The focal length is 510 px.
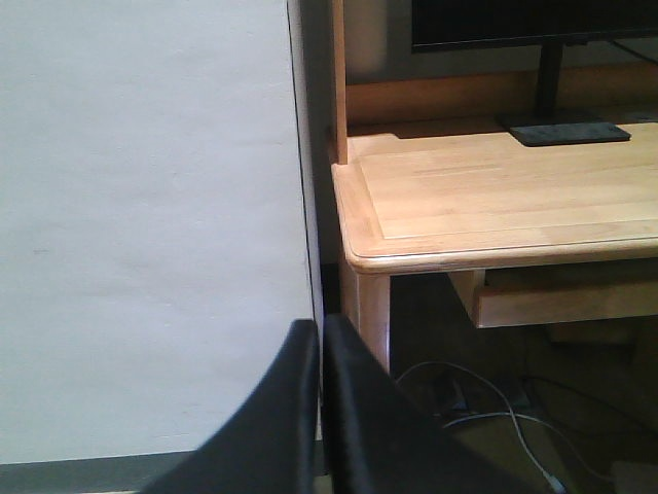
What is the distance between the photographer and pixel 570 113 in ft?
3.08

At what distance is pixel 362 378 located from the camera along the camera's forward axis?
0.09 metres

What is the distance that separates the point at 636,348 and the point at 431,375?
0.55 m

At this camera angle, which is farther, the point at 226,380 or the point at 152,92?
the point at 226,380

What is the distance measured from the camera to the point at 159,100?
2.449 feet

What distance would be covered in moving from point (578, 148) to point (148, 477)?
1053 millimetres

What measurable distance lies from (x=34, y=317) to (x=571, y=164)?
0.92 m

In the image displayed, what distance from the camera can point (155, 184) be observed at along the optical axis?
2.646 feet

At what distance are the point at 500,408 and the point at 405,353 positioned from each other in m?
0.29

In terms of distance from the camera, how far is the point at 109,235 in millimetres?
843

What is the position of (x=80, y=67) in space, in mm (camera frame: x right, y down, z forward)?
(-333, -222, 720)

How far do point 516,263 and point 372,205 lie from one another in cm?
19.5

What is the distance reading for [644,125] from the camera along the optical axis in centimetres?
88.2

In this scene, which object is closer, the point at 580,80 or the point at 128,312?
the point at 128,312

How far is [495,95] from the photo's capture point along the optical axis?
0.98 meters

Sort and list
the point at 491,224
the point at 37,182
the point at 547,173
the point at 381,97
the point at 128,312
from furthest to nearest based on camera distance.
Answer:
the point at 381,97, the point at 128,312, the point at 37,182, the point at 547,173, the point at 491,224

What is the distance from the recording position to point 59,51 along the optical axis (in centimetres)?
70.9

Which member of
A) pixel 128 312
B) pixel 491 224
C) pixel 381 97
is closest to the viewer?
pixel 491 224

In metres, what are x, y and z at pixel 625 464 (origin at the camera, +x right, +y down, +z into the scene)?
(0.660, 0.513, 1.099)

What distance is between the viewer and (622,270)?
1.938 ft

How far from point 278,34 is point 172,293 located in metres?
0.47

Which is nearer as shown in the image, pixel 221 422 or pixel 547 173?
pixel 547 173

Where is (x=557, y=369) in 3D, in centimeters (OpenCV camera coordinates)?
(63.9, 38.5, 137.0)
